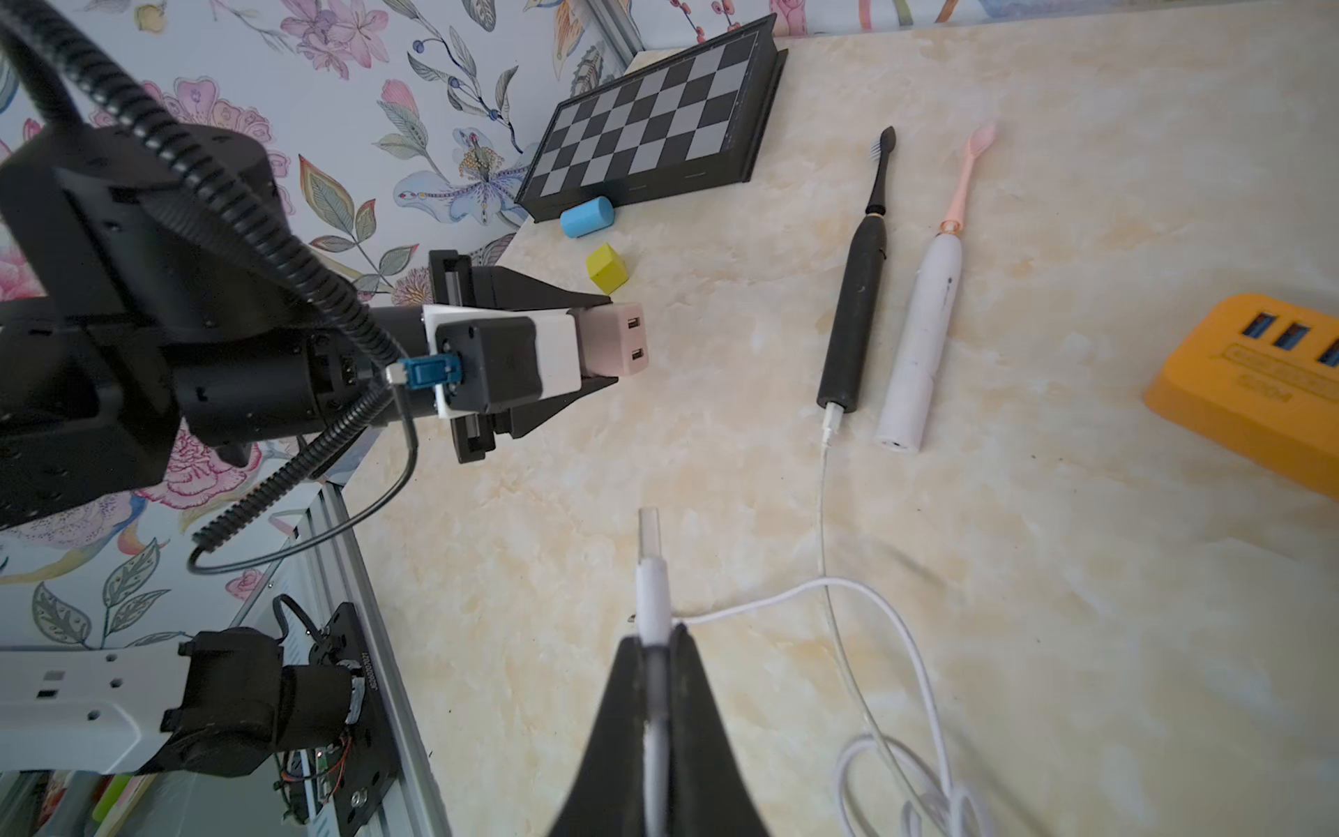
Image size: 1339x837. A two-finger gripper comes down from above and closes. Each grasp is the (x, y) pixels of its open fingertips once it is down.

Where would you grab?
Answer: [[834, 284], [900, 280]]

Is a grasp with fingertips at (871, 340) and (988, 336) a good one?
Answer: No

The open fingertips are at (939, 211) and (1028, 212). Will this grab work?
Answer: No

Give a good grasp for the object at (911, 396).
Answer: [[901, 280], [982, 280]]

